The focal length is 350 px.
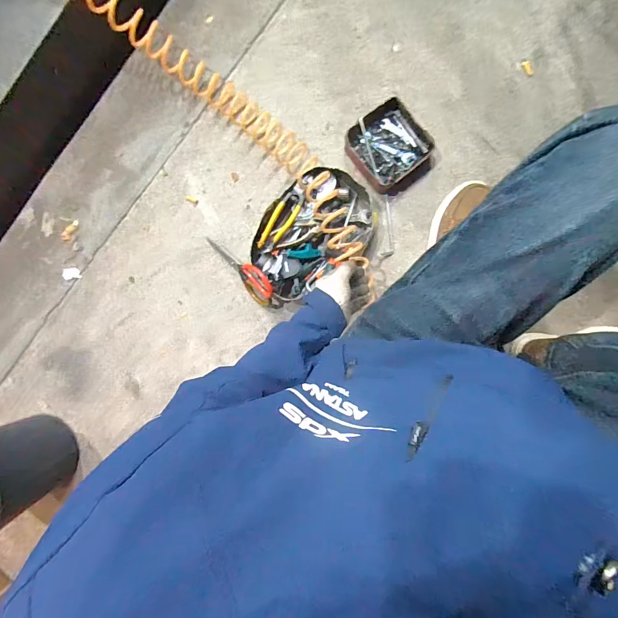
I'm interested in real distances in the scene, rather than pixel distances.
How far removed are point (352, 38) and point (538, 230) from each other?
72.6 centimetres

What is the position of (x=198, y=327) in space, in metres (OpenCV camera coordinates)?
(-0.277, 0.046, 0.878)

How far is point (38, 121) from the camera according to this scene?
827 mm

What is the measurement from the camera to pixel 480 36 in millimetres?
771

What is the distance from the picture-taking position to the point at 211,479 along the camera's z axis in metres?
0.192

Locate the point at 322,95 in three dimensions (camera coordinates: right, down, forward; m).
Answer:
(0.032, -0.502, 0.816)

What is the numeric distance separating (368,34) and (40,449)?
4.277 feet

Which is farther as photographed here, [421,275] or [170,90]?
[170,90]

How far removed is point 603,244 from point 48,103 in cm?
110.5

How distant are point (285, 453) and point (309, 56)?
0.904 m

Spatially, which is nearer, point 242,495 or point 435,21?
point 242,495

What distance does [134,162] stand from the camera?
86.8 centimetres

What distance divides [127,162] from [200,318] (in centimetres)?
43.1

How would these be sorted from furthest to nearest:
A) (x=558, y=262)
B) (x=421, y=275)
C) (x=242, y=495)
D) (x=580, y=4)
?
(x=580, y=4)
(x=421, y=275)
(x=558, y=262)
(x=242, y=495)

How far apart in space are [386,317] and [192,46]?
0.831 m

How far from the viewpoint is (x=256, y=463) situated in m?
0.201

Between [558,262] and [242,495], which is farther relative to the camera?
[558,262]

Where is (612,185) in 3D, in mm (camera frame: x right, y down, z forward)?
(273, -111, 312)

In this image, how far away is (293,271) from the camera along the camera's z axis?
0.810 meters

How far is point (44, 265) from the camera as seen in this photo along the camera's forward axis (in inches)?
34.88

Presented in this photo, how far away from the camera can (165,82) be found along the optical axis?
827 mm

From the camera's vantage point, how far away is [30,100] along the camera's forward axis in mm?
802

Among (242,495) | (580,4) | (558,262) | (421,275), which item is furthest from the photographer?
(580,4)
